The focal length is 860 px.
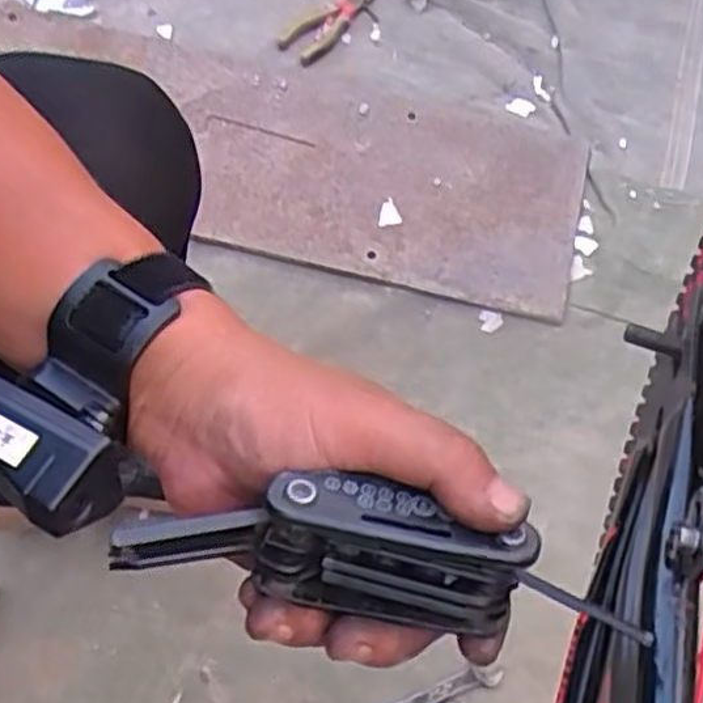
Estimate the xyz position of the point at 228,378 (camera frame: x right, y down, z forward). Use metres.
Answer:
(-0.041, 0.009, 0.295)

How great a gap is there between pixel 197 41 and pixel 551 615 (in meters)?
0.80

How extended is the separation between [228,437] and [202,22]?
94.4cm

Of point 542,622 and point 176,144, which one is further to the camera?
point 542,622

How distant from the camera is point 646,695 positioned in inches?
11.42

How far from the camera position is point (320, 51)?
3.672 ft

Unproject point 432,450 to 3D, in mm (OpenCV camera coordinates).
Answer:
(25, 31, 267)

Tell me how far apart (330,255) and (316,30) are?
0.36m

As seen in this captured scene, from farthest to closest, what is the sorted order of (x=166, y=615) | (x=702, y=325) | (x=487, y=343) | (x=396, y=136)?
(x=396, y=136), (x=487, y=343), (x=166, y=615), (x=702, y=325)

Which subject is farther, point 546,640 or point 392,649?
point 546,640

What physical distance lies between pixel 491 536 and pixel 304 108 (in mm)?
869

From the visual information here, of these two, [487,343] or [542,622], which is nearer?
[542,622]

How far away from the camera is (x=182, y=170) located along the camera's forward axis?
0.46 m

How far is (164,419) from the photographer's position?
0.31m

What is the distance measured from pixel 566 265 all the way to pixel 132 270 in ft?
2.38

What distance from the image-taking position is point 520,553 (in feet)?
0.88

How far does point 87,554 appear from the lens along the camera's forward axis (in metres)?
0.79

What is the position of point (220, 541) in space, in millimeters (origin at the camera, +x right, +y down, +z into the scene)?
(-42, 62, 283)

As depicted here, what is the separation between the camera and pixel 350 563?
285 millimetres

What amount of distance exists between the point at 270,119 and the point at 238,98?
0.05 meters

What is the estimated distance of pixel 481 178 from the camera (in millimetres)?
997

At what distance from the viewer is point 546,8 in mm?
1154

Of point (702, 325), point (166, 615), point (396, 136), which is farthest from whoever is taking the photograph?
point (396, 136)
